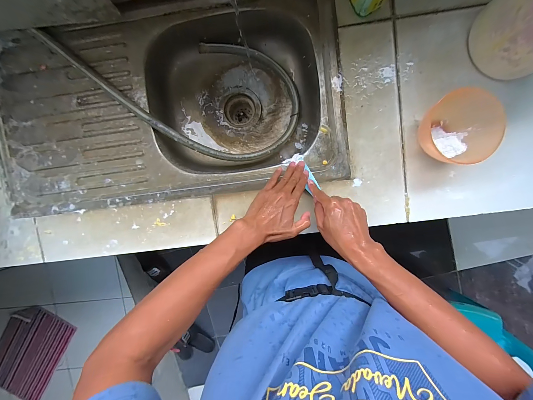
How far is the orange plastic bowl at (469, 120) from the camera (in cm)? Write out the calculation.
Edge pixels: (419, 125), (506, 125)
Physical size ≈ 15.9 cm
Apparent size = 506 − 419 = 87 px
Focal length ≈ 230 px
Distance = focal length × physical size / apparent size = 230 × 15.9 / 87 = 42.0 cm
